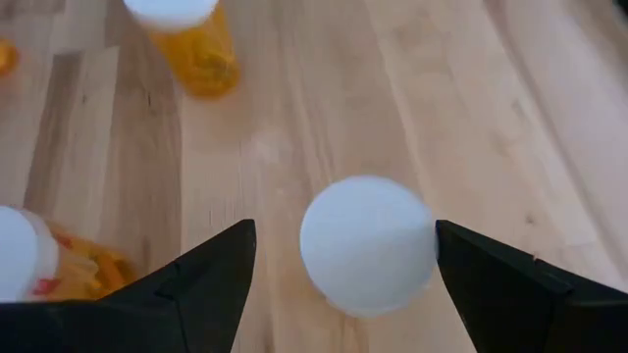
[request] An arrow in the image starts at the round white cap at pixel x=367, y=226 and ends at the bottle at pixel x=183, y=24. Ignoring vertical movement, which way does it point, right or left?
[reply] left
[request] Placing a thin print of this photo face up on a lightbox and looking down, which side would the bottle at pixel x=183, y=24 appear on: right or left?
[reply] left
